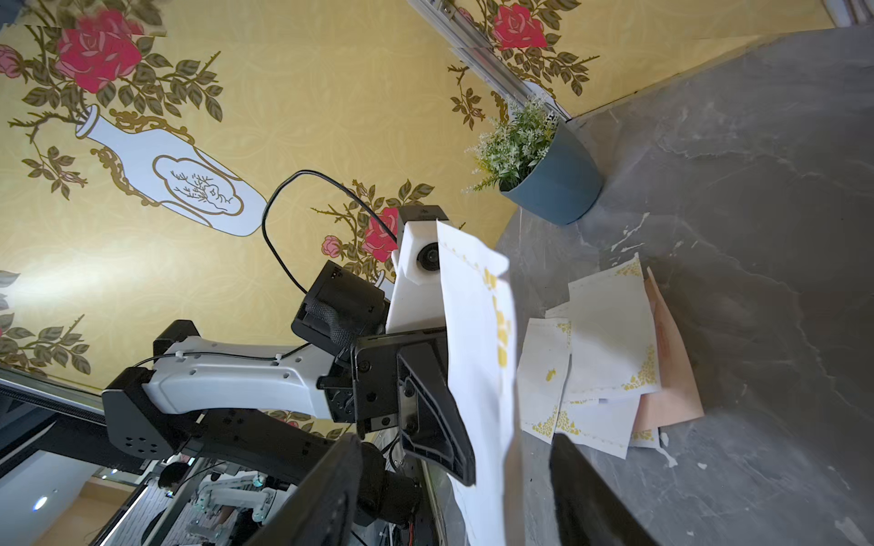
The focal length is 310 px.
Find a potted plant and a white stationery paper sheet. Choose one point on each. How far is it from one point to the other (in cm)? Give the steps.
Potted plant: pixel (532, 158), depth ~ 45.4 cm
White stationery paper sheet: pixel (544, 359), depth ~ 42.5 cm
Difference in the image plane ~ 27.0 cm
Depth difference = 45.4 - 42.5 = 2.9 cm
Straight-line distance = sqrt(difference in the image plane**2 + depth difference**2) = sqrt(27.0**2 + 2.9**2) = 27.2 cm
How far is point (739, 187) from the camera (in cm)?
32.3
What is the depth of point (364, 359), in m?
0.188
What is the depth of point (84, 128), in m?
0.568
